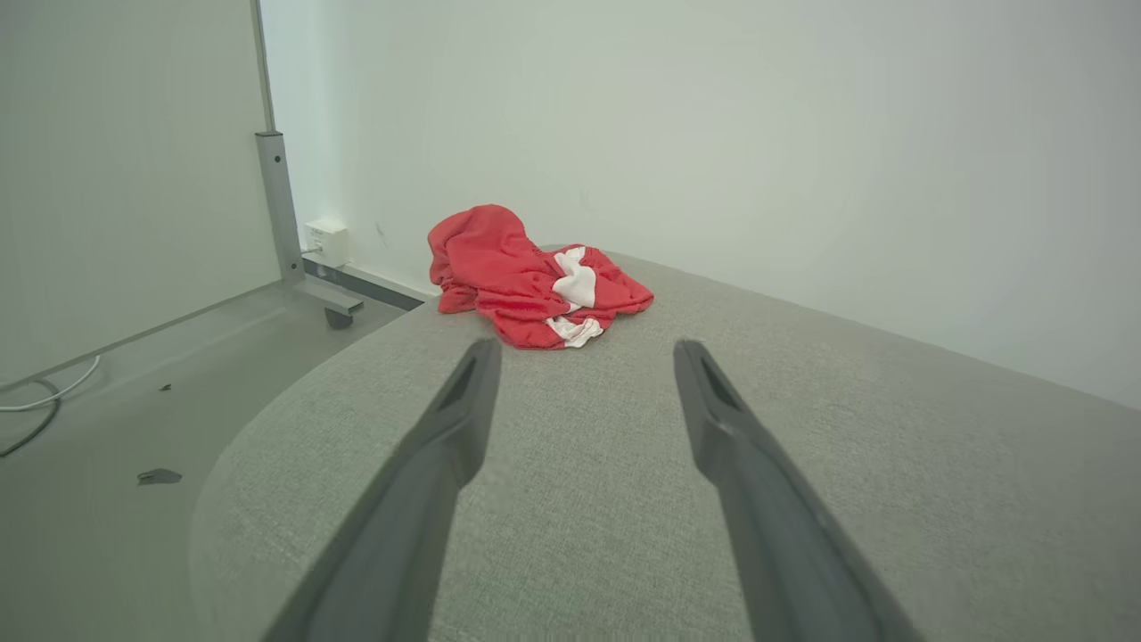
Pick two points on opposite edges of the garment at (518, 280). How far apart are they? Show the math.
Physical size ≈ 19.7 cm
Opposite edges: (428, 240), (612, 322)
Apparent size = √((612 - 428)² + (322 - 240)²) = 201 px
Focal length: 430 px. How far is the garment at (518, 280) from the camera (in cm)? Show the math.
Depth = focal length × physical size / apparent size = 430 × 19.7 / 201 = 42.1 cm
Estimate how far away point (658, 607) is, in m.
0.205
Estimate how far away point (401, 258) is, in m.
0.965
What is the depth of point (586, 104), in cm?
69.7
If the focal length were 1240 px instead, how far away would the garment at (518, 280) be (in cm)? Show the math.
Depth = focal length × physical size / apparent size = 1240 × 19.7 / 201 = 121.5 cm
